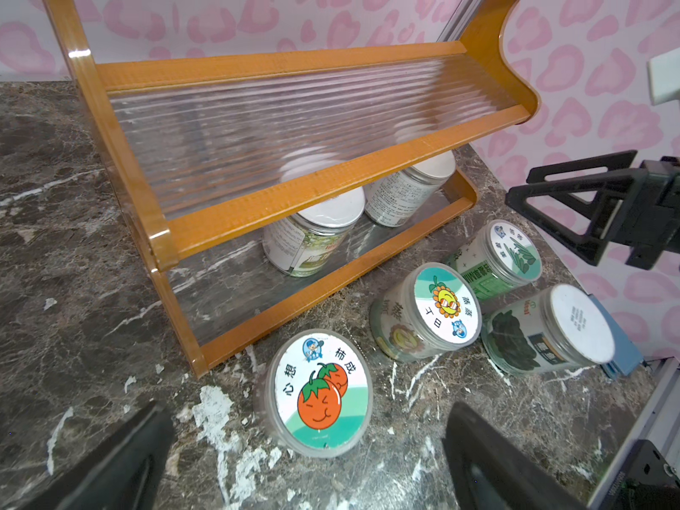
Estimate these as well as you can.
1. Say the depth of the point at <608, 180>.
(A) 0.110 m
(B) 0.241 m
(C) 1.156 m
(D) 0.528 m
B
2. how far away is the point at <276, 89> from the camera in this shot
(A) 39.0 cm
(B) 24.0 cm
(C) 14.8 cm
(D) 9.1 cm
B
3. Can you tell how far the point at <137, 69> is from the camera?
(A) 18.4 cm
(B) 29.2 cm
A
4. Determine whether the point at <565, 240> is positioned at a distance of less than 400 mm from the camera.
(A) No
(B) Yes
B
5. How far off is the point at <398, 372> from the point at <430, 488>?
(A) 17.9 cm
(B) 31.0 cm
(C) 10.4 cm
C
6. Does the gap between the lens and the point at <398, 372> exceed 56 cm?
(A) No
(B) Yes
A
